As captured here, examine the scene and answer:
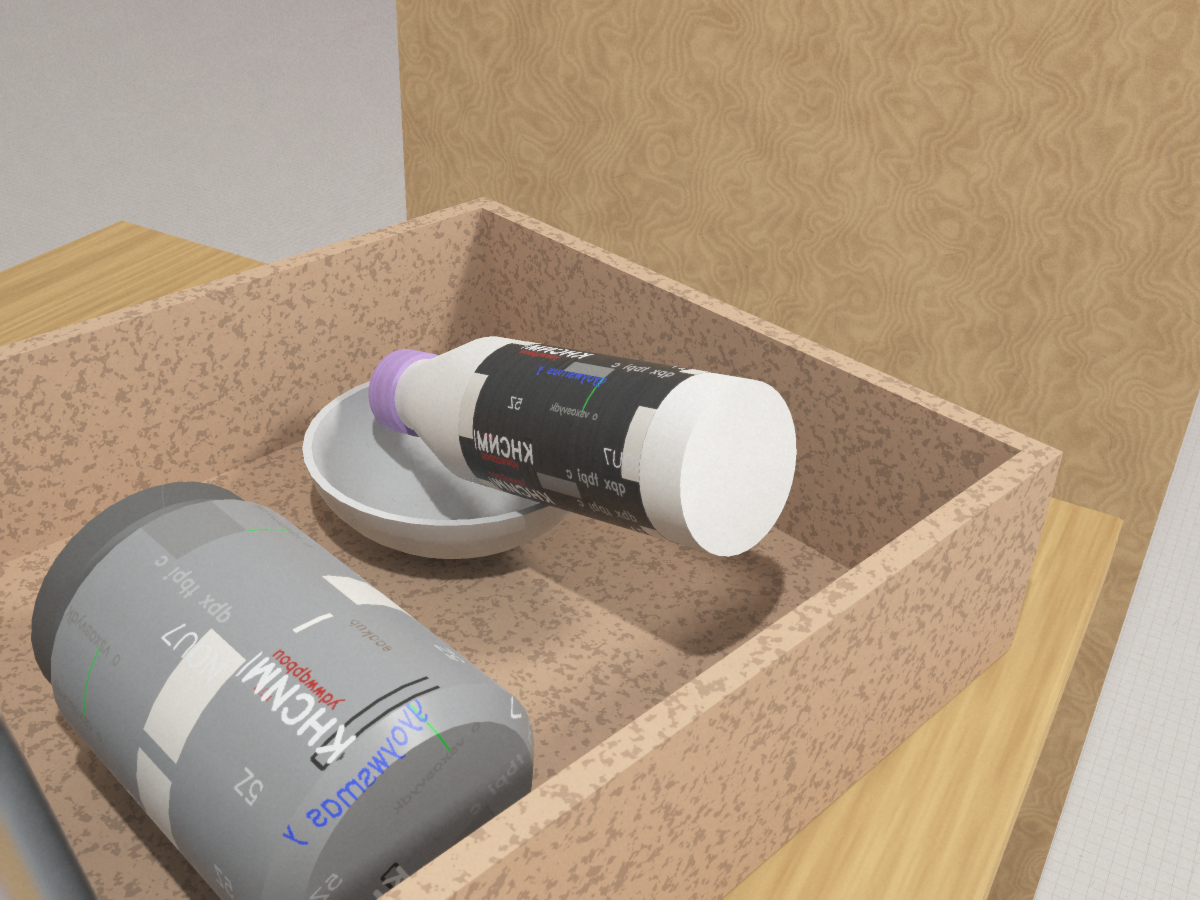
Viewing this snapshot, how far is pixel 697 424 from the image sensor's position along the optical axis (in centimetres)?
33.8

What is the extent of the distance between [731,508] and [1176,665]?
133.2 centimetres

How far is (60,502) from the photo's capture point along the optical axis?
1.429 ft

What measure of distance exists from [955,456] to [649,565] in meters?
0.110

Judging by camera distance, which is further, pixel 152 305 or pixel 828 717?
pixel 152 305

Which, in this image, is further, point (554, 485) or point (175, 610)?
point (554, 485)

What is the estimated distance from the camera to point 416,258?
19.85 inches

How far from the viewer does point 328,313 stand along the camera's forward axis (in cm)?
48.4

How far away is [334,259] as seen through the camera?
0.476m

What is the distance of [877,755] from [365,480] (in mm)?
205

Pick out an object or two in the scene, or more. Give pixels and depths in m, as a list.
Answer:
- jar [270, 699]: 0.277 m

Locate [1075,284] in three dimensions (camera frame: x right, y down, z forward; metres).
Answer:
(0.264, -0.092, 0.716)

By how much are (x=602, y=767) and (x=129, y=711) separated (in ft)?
0.371

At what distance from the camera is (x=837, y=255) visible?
779 mm

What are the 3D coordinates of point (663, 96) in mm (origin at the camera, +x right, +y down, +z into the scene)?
(39, -216, 787)

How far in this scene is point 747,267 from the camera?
81.3cm

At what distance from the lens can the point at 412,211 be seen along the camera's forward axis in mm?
929

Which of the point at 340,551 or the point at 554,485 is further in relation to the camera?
the point at 340,551
